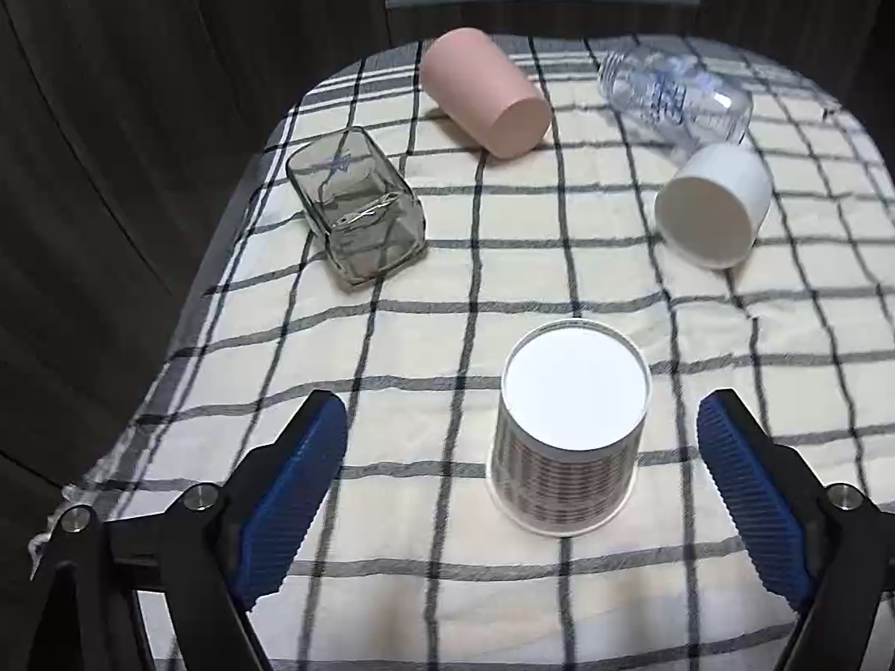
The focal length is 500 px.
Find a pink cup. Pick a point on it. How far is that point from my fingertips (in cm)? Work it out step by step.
Where the fingertips would meet: pixel (521, 392), depth ≈ 13.1 cm
Pink cup: pixel (471, 79), depth ≈ 36.3 cm
Ahead = object depth − fingertip depth = 36.3 − 13.1 = 23.2 cm
Right of the fingertips ≈ -3.9 cm
Down from the fingertips ≈ -17.5 cm
Total distance = √(ahead² + right² + down²) = √(23.2² + (-3.9)² + (-17.5)²) = 29.3 cm
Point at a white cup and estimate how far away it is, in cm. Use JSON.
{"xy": [710, 211], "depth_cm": 28.7}
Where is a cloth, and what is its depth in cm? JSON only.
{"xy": [426, 628], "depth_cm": 17.8}
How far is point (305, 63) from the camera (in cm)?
89.0
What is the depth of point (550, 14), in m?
0.842
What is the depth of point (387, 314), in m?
0.293
